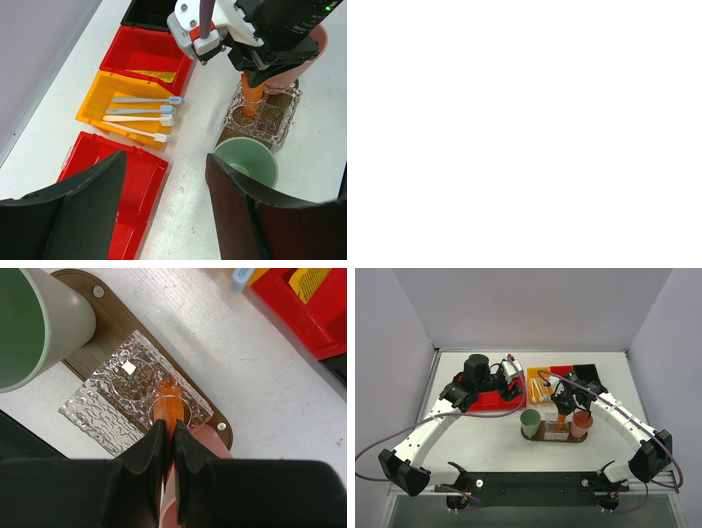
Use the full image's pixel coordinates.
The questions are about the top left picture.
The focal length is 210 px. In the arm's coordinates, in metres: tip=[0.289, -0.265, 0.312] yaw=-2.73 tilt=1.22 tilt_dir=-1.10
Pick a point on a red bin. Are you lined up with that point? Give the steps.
Red bin: pixel (146, 173)
Where the gripper would land if it went straight down: (196, 189)
Error right in the picture ≈ -0.104 m
Error up in the picture ≈ 0.032 m
Picture right, in the arm's axes = (cos(yaw), sin(yaw)) = (cos(-2.73), sin(-2.73)) = (-0.916, -0.400)
Picture up, in the arm's axes = (-sin(yaw), cos(yaw)) = (0.400, -0.916)
Move = error right × picture right + error up × picture up = -0.104 × (-0.916, -0.400) + 0.032 × (0.400, -0.916) = (0.108, 0.012) m
Target = tip + move = (0.289, -0.265) + (0.108, 0.012) = (0.397, -0.253) m
Length of the move = √(0.108² + 0.012²) = 0.109 m
Lined up (within 0.02 m)? 0.109 ≥ 0.02, so no
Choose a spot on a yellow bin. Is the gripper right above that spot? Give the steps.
Yellow bin: pixel (97, 103)
Where the gripper would land if it went straight down: (196, 189)
Error right in the picture ≈ -0.209 m
Error up in the picture ≈ 0.183 m
Picture right, in the arm's axes = (cos(yaw), sin(yaw)) = (cos(-2.73), sin(-2.73)) = (-0.916, -0.400)
Picture up, in the arm's axes = (-sin(yaw), cos(yaw)) = (0.400, -0.916)
Move = error right × picture right + error up × picture up = -0.209 × (-0.916, -0.400) + 0.183 × (0.400, -0.916) = (0.265, -0.084) m
Target = tip + move = (0.289, -0.265) + (0.265, -0.084) = (0.554, -0.349) m
Length of the move = √(0.265² + (-0.084)²) = 0.278 m
Lined up (within 0.02 m)? 0.278 ≥ 0.02, so no
